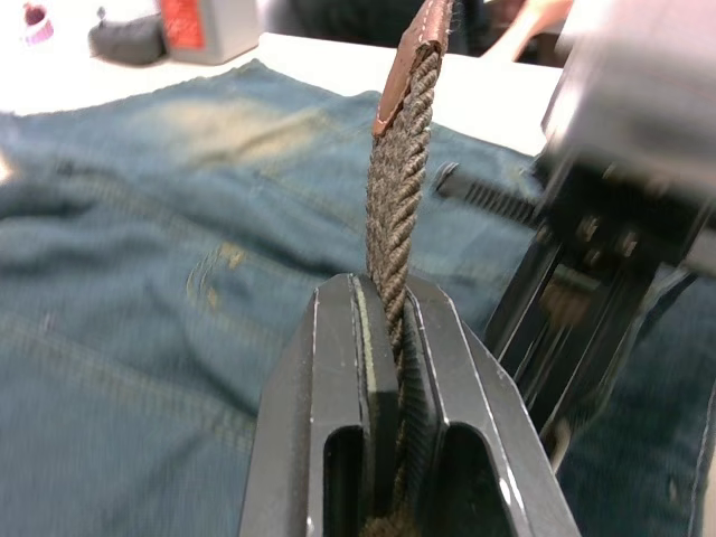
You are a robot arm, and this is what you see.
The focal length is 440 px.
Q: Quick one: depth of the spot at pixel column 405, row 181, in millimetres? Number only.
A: 79
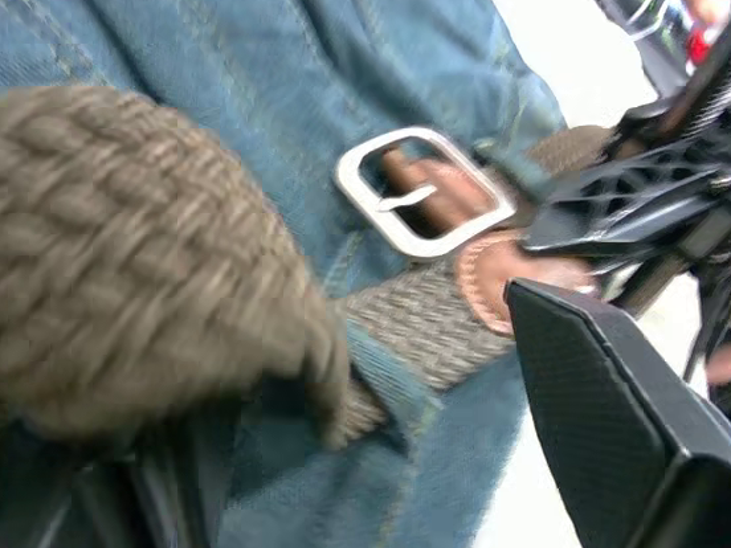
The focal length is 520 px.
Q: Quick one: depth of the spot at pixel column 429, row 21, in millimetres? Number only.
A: 273
